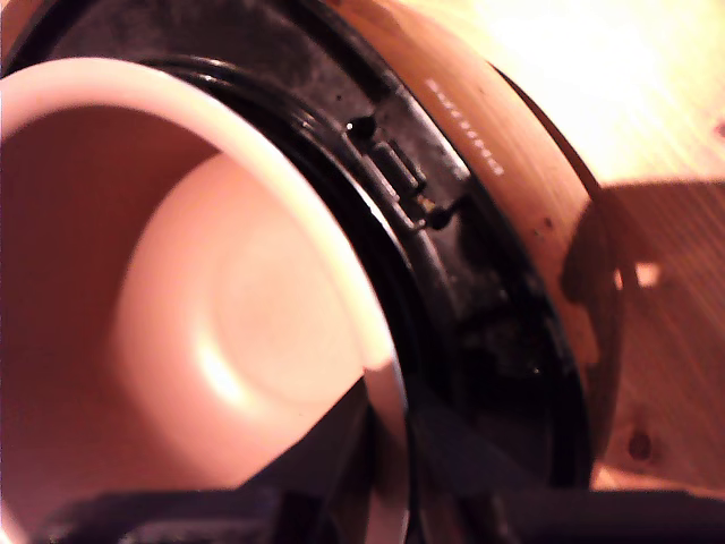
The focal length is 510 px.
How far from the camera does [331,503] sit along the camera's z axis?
0.080 meters

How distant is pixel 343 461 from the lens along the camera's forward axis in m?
0.089

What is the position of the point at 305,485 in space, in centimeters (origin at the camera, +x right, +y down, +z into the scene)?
(-1.0, 3.4, 8.0)

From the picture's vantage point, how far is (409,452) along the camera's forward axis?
4.33 inches

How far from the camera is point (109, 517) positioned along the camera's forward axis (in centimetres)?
5.7

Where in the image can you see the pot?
[228, 319]

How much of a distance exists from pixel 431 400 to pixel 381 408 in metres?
0.011

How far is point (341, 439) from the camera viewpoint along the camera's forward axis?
9.6 cm

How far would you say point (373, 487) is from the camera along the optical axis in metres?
0.114

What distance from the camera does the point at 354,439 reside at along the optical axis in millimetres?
97

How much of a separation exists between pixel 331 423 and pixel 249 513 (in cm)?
4.7

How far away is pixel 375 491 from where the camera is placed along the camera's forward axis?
4.47 inches

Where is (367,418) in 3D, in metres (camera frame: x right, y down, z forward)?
(0.000, 0.032, 0.109)

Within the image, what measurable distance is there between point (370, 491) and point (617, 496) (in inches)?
2.66
